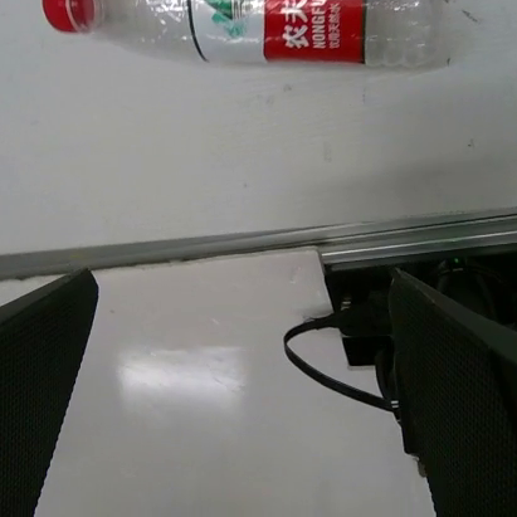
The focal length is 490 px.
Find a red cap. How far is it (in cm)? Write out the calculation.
Pixel: (69, 8)
Endpoints: (43, 4), (94, 4)
Apparent size = 94 - 43 = 51 px
Physical size ≈ 2.9 cm
Depth = focal length × physical size / apparent size = 490 × 2.9 / 51 = 27.9 cm
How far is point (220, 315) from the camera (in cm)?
44.9
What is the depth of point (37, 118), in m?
0.389
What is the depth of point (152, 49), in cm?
33.3
